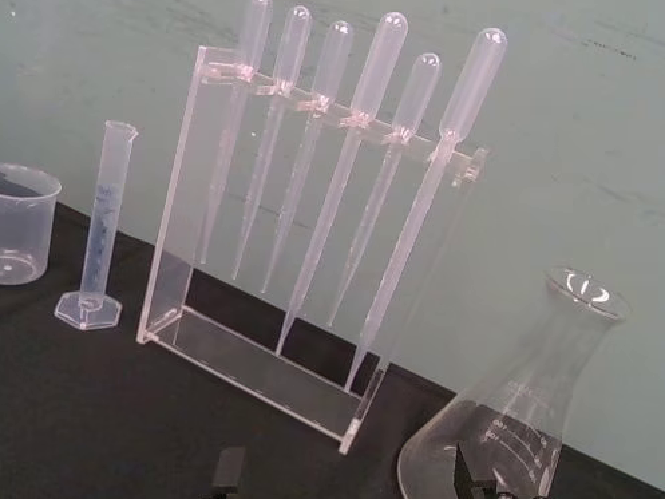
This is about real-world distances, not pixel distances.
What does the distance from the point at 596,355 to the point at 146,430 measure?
1.749 ft

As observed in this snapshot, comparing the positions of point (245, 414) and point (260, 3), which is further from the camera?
point (245, 414)

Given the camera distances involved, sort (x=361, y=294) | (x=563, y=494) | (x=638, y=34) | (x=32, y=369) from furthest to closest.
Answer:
1. (x=361, y=294)
2. (x=638, y=34)
3. (x=563, y=494)
4. (x=32, y=369)

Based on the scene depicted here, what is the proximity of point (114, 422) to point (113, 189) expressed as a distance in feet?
0.438

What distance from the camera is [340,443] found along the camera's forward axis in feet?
1.046

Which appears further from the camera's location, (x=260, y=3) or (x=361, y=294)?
(x=361, y=294)

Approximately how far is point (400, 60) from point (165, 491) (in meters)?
0.504

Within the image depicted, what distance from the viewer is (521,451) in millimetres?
248

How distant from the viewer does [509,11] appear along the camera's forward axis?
1.807 ft

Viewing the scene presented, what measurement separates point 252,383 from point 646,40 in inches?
19.29

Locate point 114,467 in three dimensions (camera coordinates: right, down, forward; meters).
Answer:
(-0.108, 0.108, 0.253)

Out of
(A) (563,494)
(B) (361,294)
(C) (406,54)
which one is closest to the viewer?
(A) (563,494)

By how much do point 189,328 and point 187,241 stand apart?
6.7 cm

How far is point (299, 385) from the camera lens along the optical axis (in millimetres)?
351

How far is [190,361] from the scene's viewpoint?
0.340m

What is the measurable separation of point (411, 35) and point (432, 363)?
398 mm

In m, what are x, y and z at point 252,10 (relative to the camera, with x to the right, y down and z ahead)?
(-0.041, -0.121, 0.272)

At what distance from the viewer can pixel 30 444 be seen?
248 millimetres

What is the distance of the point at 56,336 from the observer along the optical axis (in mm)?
320

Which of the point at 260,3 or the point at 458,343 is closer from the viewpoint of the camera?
the point at 260,3

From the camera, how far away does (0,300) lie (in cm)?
33.3

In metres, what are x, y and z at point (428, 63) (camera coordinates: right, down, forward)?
(0.046, -0.089, 0.257)

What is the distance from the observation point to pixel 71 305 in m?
0.344
